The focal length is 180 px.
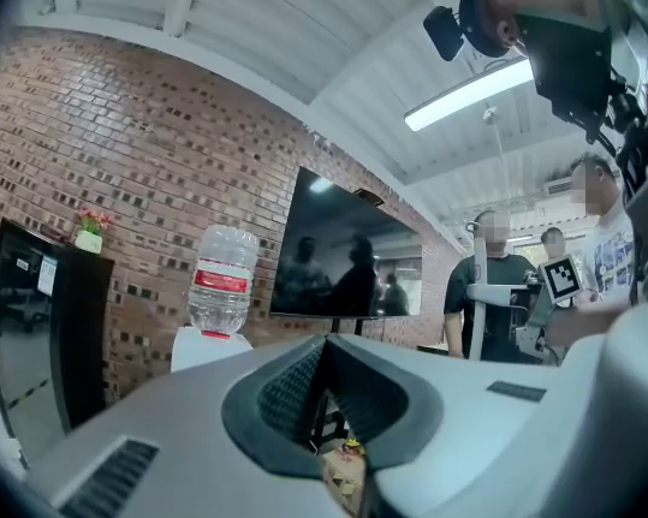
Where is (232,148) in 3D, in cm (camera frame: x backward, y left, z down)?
(-101.2, 62.2, -72.9)

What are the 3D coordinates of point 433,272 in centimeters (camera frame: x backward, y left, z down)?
(-291.6, -193.3, 26.4)

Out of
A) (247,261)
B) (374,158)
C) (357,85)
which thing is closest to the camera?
(247,261)

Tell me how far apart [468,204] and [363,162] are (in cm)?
274.0

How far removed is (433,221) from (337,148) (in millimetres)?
2550

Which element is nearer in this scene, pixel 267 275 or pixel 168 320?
pixel 168 320

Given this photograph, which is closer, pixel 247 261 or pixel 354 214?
pixel 247 261

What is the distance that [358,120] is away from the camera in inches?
67.99

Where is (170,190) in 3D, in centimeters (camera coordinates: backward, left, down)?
(-79.5, 86.5, -36.2)

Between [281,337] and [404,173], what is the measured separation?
280.1 cm

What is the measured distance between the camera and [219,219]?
97.1 cm

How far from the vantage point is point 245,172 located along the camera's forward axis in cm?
107.3

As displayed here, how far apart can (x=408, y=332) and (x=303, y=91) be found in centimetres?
316.2

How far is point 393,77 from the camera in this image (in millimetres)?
1140

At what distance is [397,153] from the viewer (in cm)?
213.3

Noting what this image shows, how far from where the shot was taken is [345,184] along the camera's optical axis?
1.653 metres

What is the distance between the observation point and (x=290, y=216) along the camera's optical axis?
2.665 ft

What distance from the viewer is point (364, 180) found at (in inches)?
73.27

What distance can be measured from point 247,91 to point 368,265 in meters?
1.649

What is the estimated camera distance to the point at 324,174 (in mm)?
1494

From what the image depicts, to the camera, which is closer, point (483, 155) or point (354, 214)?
point (354, 214)

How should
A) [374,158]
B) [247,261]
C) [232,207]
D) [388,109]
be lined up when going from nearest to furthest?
[247,261] < [232,207] < [388,109] < [374,158]

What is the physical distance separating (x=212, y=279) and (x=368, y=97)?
6.892 feet
